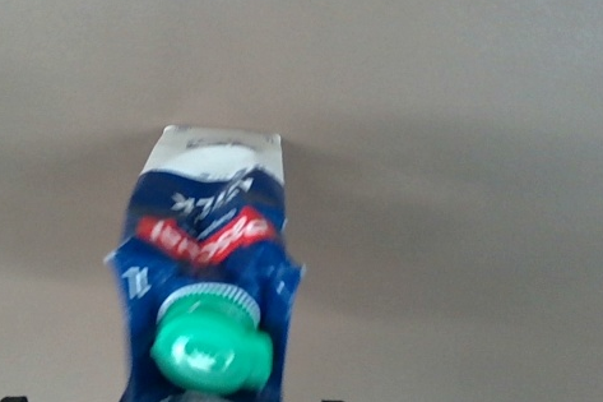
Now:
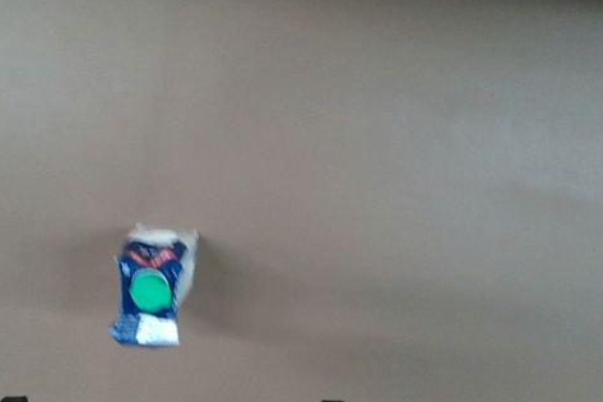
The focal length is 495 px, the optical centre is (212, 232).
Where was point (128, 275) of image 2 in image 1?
[145, 298]
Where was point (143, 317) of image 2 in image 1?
out of view
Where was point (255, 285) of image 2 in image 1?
[386, 232]
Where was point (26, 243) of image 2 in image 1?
out of view
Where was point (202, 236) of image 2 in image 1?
[286, 139]
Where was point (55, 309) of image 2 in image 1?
[27, 278]
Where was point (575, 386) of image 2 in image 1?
out of view
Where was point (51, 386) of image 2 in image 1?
[39, 390]
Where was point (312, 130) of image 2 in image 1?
out of view
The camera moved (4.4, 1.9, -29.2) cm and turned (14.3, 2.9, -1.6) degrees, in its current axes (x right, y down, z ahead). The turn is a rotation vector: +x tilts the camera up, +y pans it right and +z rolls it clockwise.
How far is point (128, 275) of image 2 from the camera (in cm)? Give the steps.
In image 1: (145, 298)
Lens distortion: small
Corrected for the turn = (145, 298) rotated by (-14.3, -2.9, 1.6) degrees = (110, 430)
Disparity in y = 430 - 275 = 155 px
Pixels from centre = 430 - 232 = 198 px
Depth = (focal length × move down - pixels from centre × move ahead) / disparity = (495 × 1.9 - 198 × (-29.2)) / 155 = (940.5 - (-5781.6)) / 155 = 6722.1 / 155 = 43.4 cm
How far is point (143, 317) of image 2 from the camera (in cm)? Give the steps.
In image 1: out of view, so can't triangulate
Depth ≈ 43.3 cm
